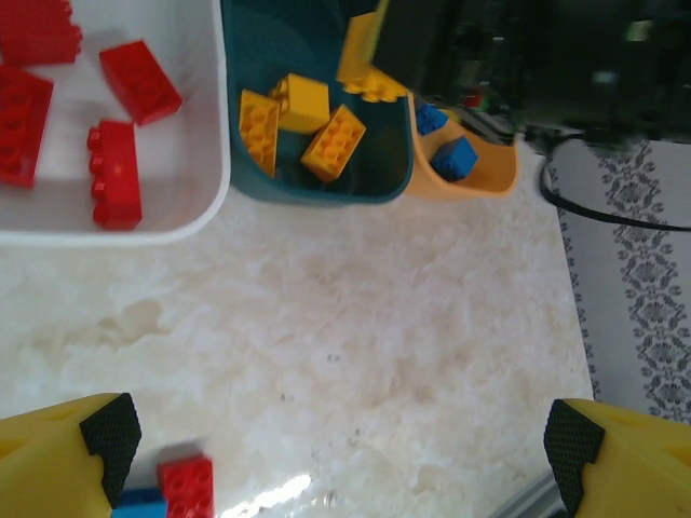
Would the teal tub yellow bricks seen at 333,140 go between two walls 0.98 inches apart? No.
Tell me the distance between the camera and the orange tub blue bricks seen at 455,157. Measure in inches. A rough figure will do. About 18 inches.
What is the true 3D distance from the teal tub yellow bricks seen at 333,140 to the orange tub blue bricks seen at 455,157? Measure in inches. A rough figure will do. About 6 inches.
Tell me the distance between the camera and the teal tub yellow bricks seen at 333,140. Measure in inches. A rough figure will do. About 15 inches.
